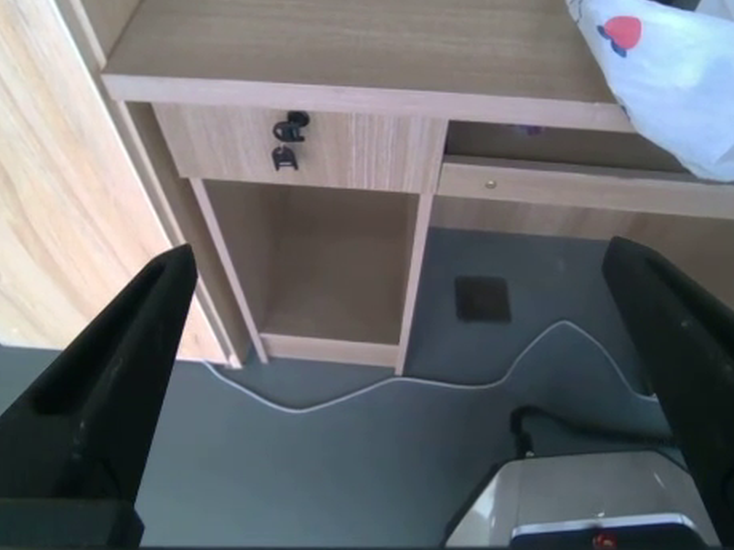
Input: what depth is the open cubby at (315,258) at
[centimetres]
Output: It's 109.4 centimetres away.
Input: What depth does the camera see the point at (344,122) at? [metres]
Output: It's 0.531 metres away.
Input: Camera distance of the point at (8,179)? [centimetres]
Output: It's 61.5 centimetres away.
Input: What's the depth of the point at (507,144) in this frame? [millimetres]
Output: Somewhere near 596 millimetres.
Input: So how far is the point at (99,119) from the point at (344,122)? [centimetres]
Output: Around 24.8 centimetres, point to point.
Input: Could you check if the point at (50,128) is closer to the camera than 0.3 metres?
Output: no
